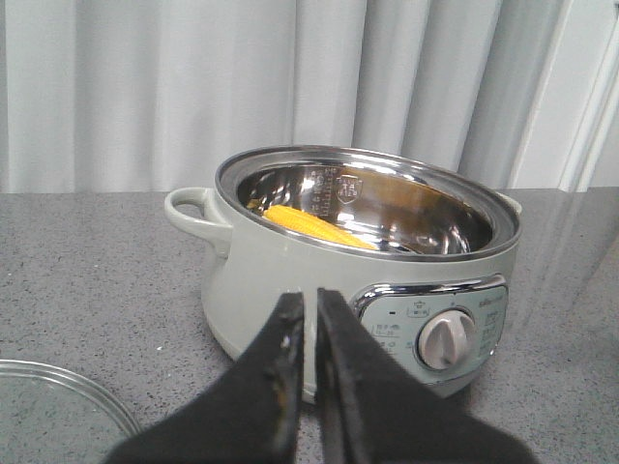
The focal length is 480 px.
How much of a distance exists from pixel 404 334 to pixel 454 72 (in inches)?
23.13

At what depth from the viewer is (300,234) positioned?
0.958 feet

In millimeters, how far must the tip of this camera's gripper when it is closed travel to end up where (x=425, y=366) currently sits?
206

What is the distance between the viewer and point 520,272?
0.617 m

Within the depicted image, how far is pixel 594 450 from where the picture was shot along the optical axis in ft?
1.169

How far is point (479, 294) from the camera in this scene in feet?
0.991

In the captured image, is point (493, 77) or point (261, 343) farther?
point (493, 77)

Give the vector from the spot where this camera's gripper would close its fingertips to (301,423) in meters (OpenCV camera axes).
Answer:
(-0.006, 0.112, 0.213)

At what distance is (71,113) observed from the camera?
59.8 centimetres

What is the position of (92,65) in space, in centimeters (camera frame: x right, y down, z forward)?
(-26.9, -18.2, 59.3)

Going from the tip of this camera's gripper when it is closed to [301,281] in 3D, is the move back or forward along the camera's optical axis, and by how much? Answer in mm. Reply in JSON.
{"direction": "forward", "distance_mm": 178}

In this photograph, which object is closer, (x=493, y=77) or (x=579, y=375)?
(x=579, y=375)

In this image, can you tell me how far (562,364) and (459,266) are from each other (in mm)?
237

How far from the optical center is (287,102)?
0.681 meters

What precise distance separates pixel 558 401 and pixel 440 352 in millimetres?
180

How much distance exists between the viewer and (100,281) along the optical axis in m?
0.457

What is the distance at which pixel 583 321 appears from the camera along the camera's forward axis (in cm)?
52.8

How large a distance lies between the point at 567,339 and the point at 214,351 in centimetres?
35.3

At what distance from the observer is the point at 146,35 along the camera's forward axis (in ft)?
2.001

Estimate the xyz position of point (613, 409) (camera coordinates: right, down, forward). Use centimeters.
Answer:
(25.4, 16.5, 40.2)

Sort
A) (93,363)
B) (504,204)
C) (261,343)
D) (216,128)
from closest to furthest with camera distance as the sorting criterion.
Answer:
(261,343), (93,363), (504,204), (216,128)

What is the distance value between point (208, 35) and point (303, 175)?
0.267m

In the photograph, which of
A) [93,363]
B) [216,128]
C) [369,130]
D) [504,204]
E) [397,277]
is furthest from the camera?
[369,130]

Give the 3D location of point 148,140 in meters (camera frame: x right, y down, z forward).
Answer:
(-0.222, -0.099, 0.658)

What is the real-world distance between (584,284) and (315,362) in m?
0.614

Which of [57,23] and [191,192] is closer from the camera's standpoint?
[191,192]

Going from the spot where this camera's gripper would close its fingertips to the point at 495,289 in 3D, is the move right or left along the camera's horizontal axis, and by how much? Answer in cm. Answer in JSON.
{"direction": "right", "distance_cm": 12.0}
